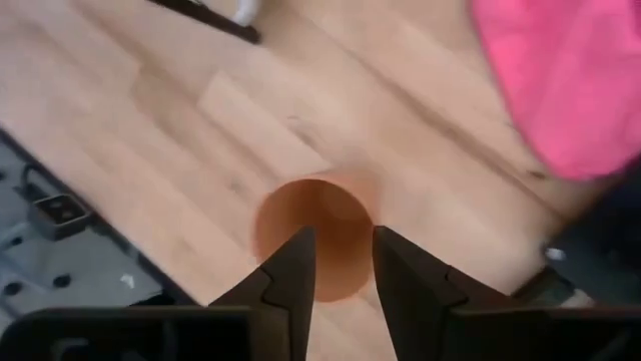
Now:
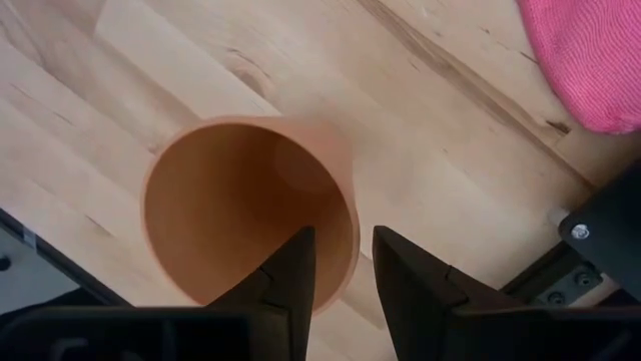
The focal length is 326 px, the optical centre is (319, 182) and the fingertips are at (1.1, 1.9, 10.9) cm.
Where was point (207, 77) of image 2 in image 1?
[276, 137]
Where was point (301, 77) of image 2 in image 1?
[344, 138]
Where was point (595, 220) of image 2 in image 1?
[570, 246]
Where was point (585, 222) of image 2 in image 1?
[562, 248]
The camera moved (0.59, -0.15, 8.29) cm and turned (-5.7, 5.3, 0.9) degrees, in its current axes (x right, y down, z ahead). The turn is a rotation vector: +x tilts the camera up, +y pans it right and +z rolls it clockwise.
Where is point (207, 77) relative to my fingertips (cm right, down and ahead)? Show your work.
In image 1: (276, 137)
Lens distortion: small
Without the rotation = (276, 137) rotated by (5.7, -5.3, -0.9) degrees = (243, 103)
Shift in x = 243 - 207 = 36 px
Pixels from centre = 243 - 319 = -76 px
Depth = (focal length * move right - pixels from centre * move ahead) / shift = (326 * 0.59 - (-76) * 8.29) / 36 = (192.34 - (-630.04)) / 36 = 822.38 / 36 = 22.8 cm
Right of the camera = (x - centre x) * depth / focal length = (207 - 319) * 22.8 / 326 = -7.8 cm
Down from the camera = (y - centre y) * depth / focal length = (77 - 182) * 22.8 / 326 = -7.3 cm
From the fingertips = (right, down, depth) - fingertips = (-7.8, -7.3, 22.8) - (1.1, 1.9, 10.9) = (-8.9, -9.2, 11.9) cm
Between the fingers? no
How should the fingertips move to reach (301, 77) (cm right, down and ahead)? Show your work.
In image 1: (344, 138)
Lens distortion: small
Without the rotation = (344, 138) rotated by (5.7, -5.3, -0.9) degrees = (313, 104)
Shift in y = 104 - 77 = 27 px
Pixels from centre = 104 - 182 = -78 px
Depth = (focal length * move down - pixels from centre * move ahead) / shift = (326 * (-0.15) - (-78) * 8.29) / 27 = (-48.9 - (-646.62)) / 27 = 597.72 / 27 = 22.1 cm
Right of the camera = (x - centre x) * depth / focal length = (301 - 319) * 22.1 / 326 = -1.2 cm
Down from the camera = (y - centre y) * depth / focal length = (77 - 182) * 22.1 / 326 = -7.1 cm
From the fingertips = (right, down, depth) - fingertips = (-1.2, -7.1, 22.1) - (1.1, 1.9, 10.9) = (-2.3, -9.0, 11.2) cm
Between the fingers? no
